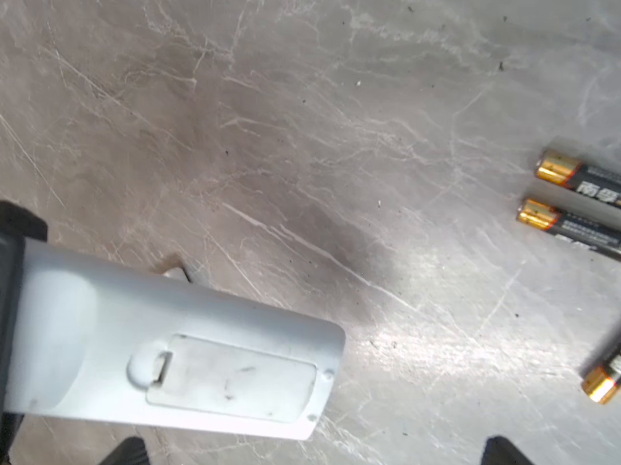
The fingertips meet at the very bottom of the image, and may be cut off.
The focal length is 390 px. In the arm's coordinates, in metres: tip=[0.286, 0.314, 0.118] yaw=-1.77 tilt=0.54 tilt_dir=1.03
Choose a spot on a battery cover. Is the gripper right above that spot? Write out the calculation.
Battery cover: pixel (230, 377)
Spot straight below the gripper: (428, 291)
Gap right in the picture ≈ -0.049 m
Gap up in the picture ≈ -0.010 m
Picture right, in the arm's axes = (cos(yaw), sin(yaw)) = (cos(-1.77), sin(-1.77)) = (-0.198, -0.980)
Picture up, in the arm's axes = (-sin(yaw), cos(yaw)) = (0.980, -0.198)
Move = gap right × picture right + gap up × picture up = -0.049 × (-0.198, -0.980) + (-0.010) × (0.980, -0.198) = (0.000, 0.050) m
Target = tip + move = (0.286, 0.314) + (0.000, 0.050) = (0.286, 0.364) m
Distance to move = √(0.000² + 0.050²) = 0.050 m
Lined up (within 0.02 m)? 0.050 ≥ 0.02, so no
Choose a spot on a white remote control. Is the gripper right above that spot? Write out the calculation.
White remote control: pixel (200, 357)
Spot straight below the gripper: (428, 291)
Gap right in the picture ≈ -0.055 m
Gap up in the picture ≈ 0.000 m
Picture right, in the arm's axes = (cos(yaw), sin(yaw)) = (cos(-1.77), sin(-1.77)) = (-0.198, -0.980)
Picture up, in the arm's axes = (-sin(yaw), cos(yaw)) = (0.980, -0.198)
Move = gap right × picture right + gap up × picture up = -0.055 × (-0.198, -0.980) + 0.000 × (0.980, -0.198) = (0.011, 0.054) m
Target = tip + move = (0.286, 0.314) + (0.011, 0.054) = (0.297, 0.368) m
Distance to move = √(0.011² + 0.054²) = 0.055 m
Lined up (within 0.02 m)? 0.055 ≥ 0.02, so no
